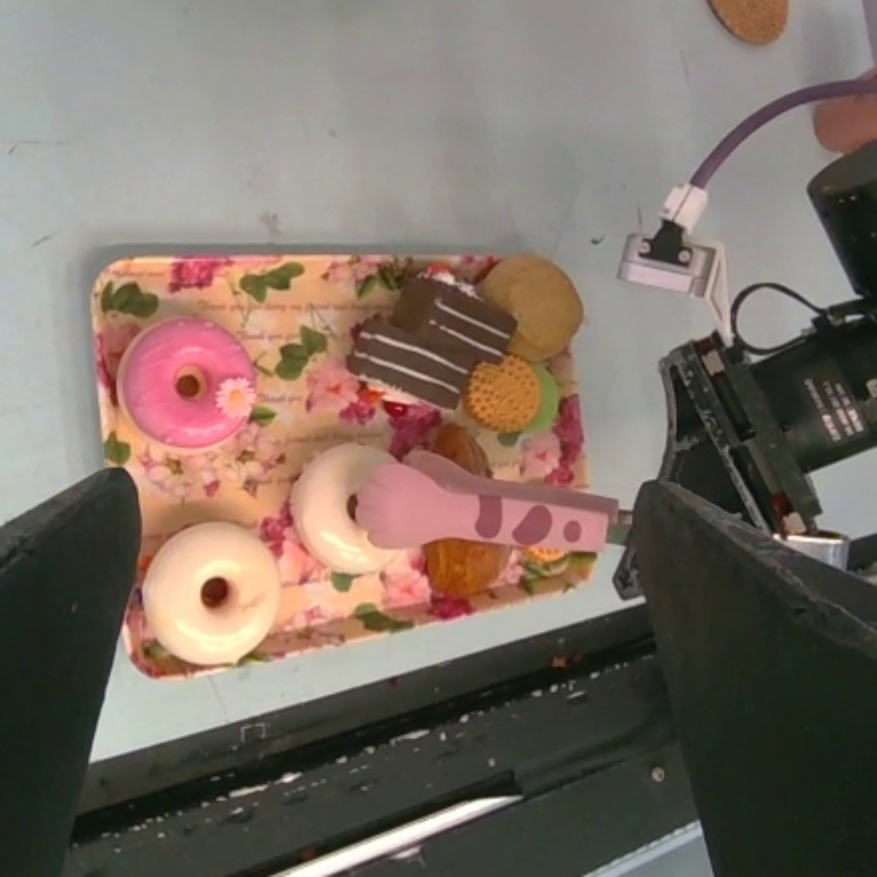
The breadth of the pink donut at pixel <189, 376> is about 6.7 centimetres.
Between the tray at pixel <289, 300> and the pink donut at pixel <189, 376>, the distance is 7.8 centimetres.
